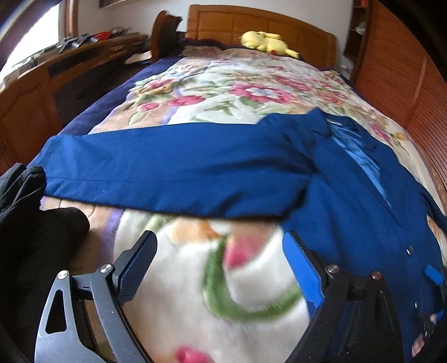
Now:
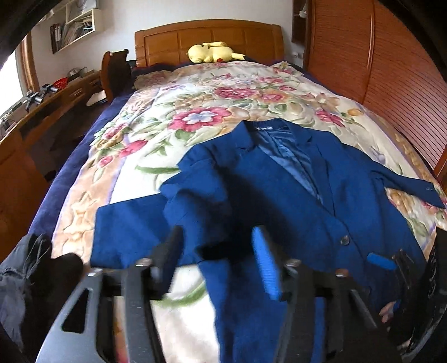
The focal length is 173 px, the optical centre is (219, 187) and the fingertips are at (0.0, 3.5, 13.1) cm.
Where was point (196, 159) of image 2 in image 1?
[276, 126]
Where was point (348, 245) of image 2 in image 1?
[411, 255]
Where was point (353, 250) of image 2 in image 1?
[415, 260]
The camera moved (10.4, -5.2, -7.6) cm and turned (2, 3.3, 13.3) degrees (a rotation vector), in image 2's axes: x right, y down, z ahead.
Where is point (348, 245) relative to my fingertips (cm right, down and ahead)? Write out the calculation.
In image 1: (411, 255)
Lens distortion: too large to triangulate
Depth ≈ 20.8 cm
Right of the camera ≈ 20.7 cm
Down from the camera ≈ 9.2 cm
From the fingertips = (right, down, depth) - fingertips = (20.7, 9.2, 20.8) - (0.0, 3.5, 13.1) = (20.7, 5.7, 7.7) cm
Between the fingers? no
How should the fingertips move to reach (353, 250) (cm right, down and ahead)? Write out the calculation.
In image 1: (415, 260)
Lens distortion: too large to triangulate
Depth ≈ 19.9 cm
Right of the camera ≈ 21.3 cm
Down from the camera ≈ 9.9 cm
From the fingertips = (right, down, depth) - fingertips = (21.3, 9.9, 19.9) - (0.0, 3.5, 13.1) = (21.3, 6.4, 6.8) cm
Between the fingers? no
